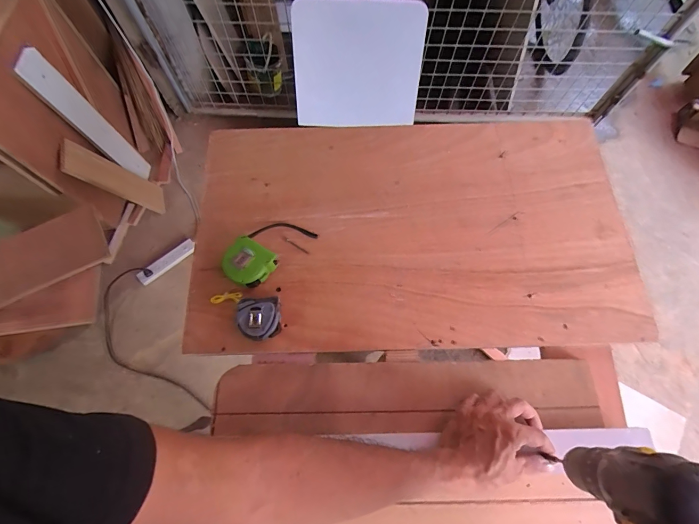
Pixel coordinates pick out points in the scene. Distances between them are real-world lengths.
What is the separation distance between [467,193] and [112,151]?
1.20 m

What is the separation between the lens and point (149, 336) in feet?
4.27

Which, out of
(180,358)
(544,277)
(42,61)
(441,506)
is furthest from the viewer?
(180,358)

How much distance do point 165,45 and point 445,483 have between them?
1.38 meters

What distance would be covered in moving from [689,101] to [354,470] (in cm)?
233.4

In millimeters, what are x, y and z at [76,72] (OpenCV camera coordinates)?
(-754, -525, 969)

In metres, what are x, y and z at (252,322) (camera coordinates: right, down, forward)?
(-0.144, 0.091, 0.523)

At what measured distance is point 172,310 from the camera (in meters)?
1.35

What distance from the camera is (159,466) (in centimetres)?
24.1

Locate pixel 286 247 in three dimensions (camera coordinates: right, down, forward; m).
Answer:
(-0.106, -0.025, 0.594)

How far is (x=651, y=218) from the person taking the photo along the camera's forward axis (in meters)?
1.63

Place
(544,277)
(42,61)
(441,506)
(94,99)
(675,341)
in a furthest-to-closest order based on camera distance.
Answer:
(675,341) → (94,99) → (42,61) → (544,277) → (441,506)

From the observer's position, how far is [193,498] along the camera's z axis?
248 mm

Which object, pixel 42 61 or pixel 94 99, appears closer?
pixel 42 61

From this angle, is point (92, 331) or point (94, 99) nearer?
point (94, 99)

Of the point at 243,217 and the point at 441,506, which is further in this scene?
the point at 243,217

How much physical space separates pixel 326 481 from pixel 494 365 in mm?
320

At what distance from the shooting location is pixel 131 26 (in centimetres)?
97.9

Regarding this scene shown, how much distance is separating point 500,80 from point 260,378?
144.8 centimetres

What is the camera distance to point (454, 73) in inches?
53.49

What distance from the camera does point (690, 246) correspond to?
155.7 centimetres

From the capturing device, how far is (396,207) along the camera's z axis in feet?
2.04

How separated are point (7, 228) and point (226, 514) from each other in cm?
153.5
